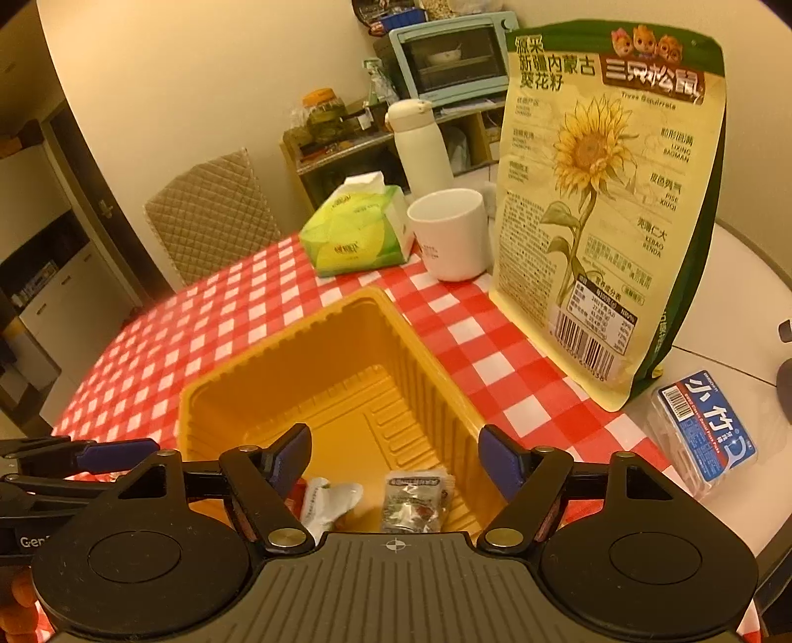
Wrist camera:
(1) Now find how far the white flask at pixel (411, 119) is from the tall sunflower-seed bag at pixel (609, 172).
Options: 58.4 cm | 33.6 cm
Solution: 33.6 cm
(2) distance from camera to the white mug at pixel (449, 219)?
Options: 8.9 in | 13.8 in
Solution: 13.8 in
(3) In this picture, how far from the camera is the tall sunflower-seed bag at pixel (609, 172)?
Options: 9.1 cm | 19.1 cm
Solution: 19.1 cm
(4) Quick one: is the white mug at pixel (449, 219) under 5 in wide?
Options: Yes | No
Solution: Yes
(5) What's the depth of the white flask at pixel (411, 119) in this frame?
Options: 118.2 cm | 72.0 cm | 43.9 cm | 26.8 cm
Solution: 43.9 cm
